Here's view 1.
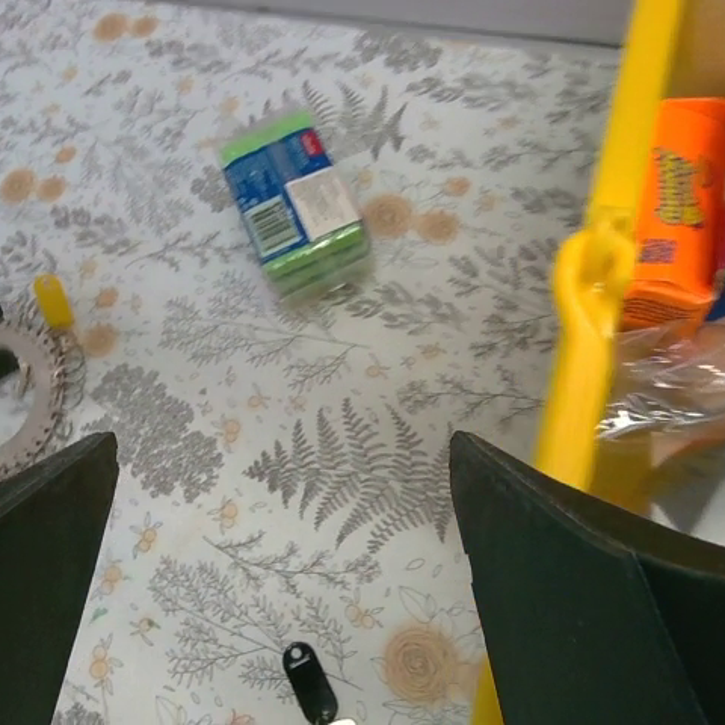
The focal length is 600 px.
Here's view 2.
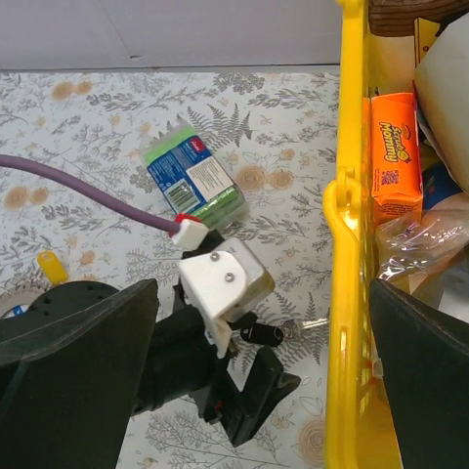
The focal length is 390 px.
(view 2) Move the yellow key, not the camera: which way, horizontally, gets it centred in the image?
Right.
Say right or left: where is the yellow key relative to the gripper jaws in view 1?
Left.
